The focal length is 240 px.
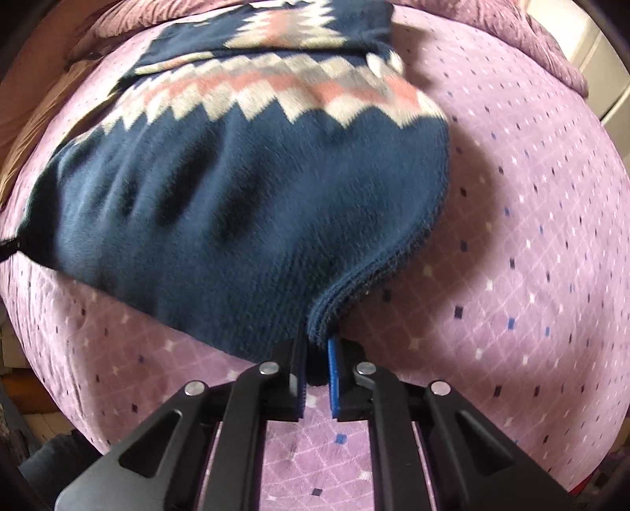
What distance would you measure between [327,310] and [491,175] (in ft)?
0.663

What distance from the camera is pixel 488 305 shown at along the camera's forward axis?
0.141 metres

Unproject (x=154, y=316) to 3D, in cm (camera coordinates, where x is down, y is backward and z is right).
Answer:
(4.2, -14.5, -11.7)

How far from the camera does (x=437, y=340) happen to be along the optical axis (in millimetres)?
137

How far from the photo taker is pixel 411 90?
16.2 cm

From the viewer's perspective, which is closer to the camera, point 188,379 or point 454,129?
point 188,379

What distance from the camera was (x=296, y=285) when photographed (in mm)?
135

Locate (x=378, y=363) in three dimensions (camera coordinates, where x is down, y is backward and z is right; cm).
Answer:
(6.5, -13.7, 3.9)

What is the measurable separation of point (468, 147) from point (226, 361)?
0.903 feet

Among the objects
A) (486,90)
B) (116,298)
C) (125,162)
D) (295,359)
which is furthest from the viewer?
(486,90)

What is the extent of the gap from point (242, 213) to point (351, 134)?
99 mm

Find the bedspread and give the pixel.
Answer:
(531, 196)

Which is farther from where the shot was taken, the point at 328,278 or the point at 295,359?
the point at 328,278

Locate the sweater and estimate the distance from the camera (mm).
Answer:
(236, 219), 151 mm

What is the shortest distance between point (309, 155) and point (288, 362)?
0.142 meters

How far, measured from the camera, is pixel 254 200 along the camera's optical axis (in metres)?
0.158

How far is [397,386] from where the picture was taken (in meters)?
0.064

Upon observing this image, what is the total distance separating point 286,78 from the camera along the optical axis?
0.193m

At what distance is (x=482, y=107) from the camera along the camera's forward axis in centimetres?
20.2
